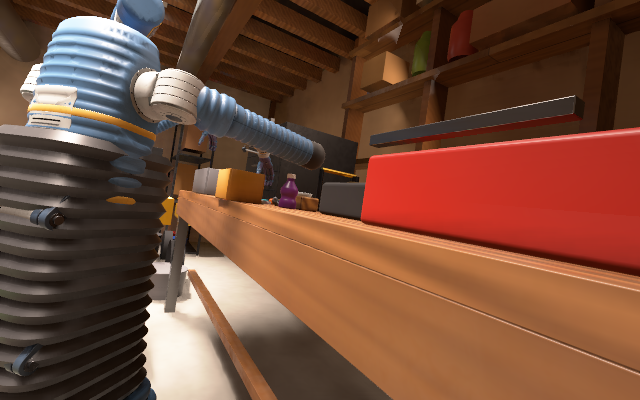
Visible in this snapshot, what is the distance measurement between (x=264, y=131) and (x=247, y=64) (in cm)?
388.1

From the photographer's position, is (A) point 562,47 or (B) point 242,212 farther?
(A) point 562,47

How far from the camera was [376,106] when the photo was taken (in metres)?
2.697

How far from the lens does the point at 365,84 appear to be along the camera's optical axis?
2.547 metres

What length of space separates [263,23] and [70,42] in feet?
10.417

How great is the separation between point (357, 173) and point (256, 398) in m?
2.715

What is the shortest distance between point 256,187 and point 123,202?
403 millimetres

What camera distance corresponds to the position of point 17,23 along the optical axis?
11.235 feet

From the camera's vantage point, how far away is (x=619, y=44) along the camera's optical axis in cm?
133.0

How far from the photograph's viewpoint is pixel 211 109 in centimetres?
88.5

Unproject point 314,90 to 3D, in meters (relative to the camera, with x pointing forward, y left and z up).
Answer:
(4.631, 0.083, 1.659)

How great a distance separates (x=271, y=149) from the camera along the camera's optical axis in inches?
42.29

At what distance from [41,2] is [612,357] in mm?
5414

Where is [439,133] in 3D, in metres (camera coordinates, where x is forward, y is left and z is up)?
(0.559, -0.218, 0.122)

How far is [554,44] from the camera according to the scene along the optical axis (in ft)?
4.899

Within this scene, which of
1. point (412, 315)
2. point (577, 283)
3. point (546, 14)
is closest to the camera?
point (577, 283)

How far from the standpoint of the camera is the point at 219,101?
0.903m

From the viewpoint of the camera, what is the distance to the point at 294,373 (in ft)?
5.503

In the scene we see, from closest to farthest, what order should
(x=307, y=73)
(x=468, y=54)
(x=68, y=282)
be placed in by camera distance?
(x=68, y=282) → (x=468, y=54) → (x=307, y=73)

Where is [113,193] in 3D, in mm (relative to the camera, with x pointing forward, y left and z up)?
(824, 557, 18)

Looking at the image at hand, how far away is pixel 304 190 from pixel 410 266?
1.775 metres

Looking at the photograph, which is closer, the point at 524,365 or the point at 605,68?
the point at 524,365

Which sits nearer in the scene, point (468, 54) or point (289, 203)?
point (289, 203)
